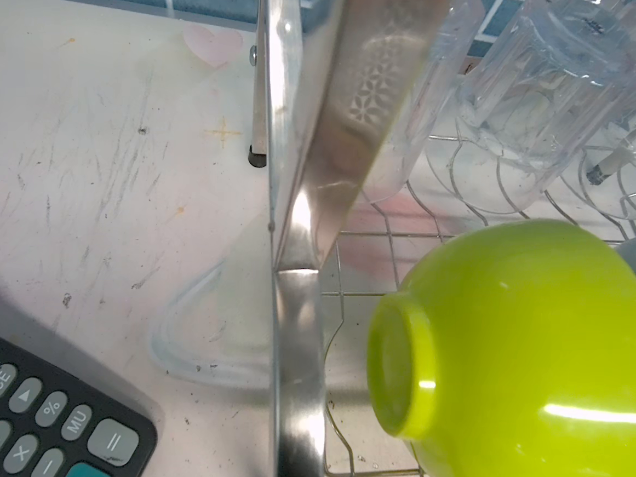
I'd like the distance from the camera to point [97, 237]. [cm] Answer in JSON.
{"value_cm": 24}
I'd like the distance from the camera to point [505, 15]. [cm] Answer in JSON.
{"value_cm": 40}
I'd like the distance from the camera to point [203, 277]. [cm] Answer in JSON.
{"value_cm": 24}
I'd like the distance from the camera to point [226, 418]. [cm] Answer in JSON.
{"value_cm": 20}
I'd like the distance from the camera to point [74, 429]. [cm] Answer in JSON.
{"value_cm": 17}
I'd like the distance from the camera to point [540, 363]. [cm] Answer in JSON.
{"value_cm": 9}
